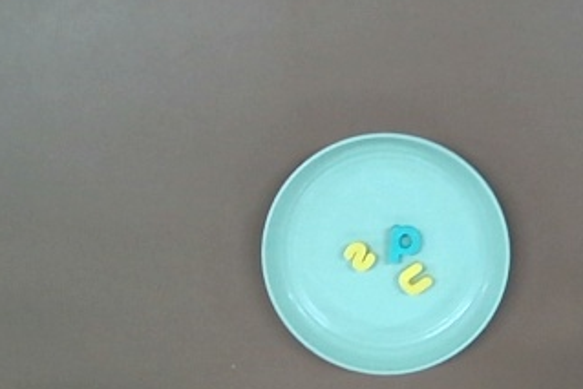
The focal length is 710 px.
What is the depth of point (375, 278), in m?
0.59
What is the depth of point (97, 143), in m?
0.57
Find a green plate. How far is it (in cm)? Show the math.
Pixel: (337, 329)
Endpoints: (262, 254), (510, 254)
Size in the image = 510 - 262 = 248 px
Physical size ≈ 20.0 cm
Distance from the camera = focal length · physical size / size in the image = 710 · 20.0 / 248 = 57.3 cm
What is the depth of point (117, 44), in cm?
55.7
